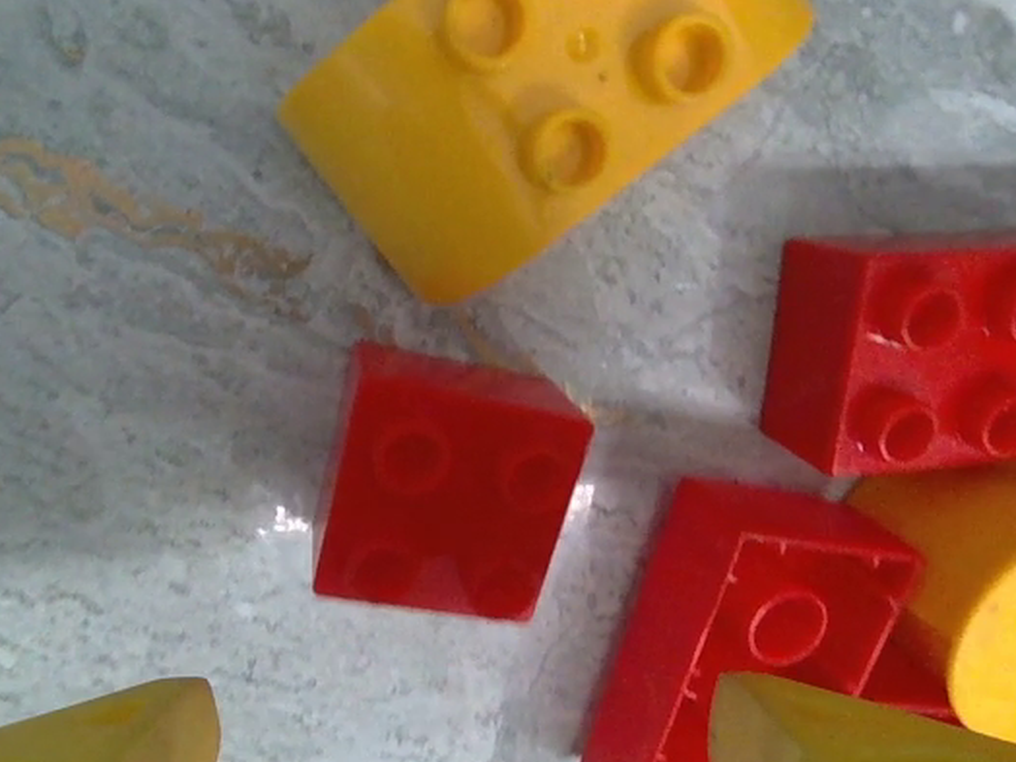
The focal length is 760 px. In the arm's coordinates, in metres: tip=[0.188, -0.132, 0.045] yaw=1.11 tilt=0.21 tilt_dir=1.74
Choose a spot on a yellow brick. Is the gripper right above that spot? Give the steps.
Yellow brick: at (507, 95)
Spot straight below the gripper: (424, 579)
Gap right in the picture ≈ 0.008 m
Gap up in the picture ≈ 0.071 m
Picture right, in the arm's axes = (cos(yaw), sin(yaw)) = (cos(1.11), sin(1.11)) = (0.445, 0.896)
Picture up, in the arm's axes = (-sin(yaw), cos(yaw)) = (-0.896, 0.445)
Move = gap right * picture right + gap up * picture up = 0.008 * (0.445, 0.896) + 0.071 * (-0.896, 0.445) = (-0.060, 0.039) m
New position = tip + move = (0.188, -0.132) + (-0.060, 0.039) = (0.128, -0.093) m
Length of the move = sqrt((-0.060)^2 + 0.039^2) = 0.072 m
Lined up (within 0.02 m)? 0.072 >= 0.02, so no
